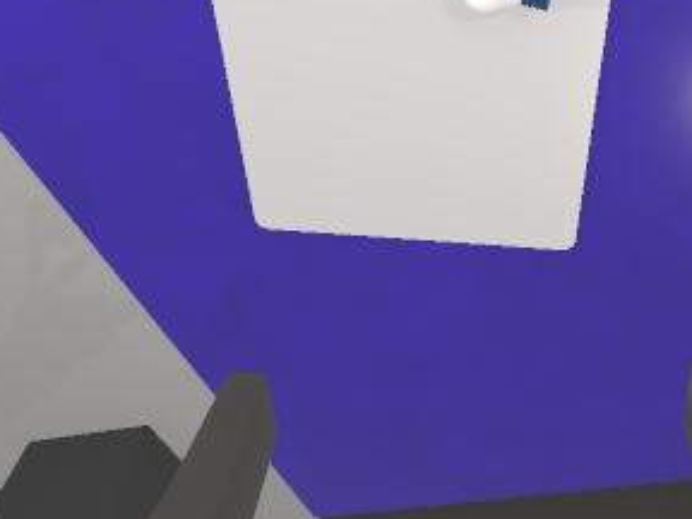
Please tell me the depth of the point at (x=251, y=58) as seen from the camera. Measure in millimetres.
461 mm.
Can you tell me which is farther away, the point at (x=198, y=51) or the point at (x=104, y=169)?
The point at (x=104, y=169).
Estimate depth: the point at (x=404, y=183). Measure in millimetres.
501 mm.
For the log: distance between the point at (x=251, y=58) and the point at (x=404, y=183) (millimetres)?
118 mm.
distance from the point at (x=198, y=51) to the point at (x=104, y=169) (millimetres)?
120 mm.
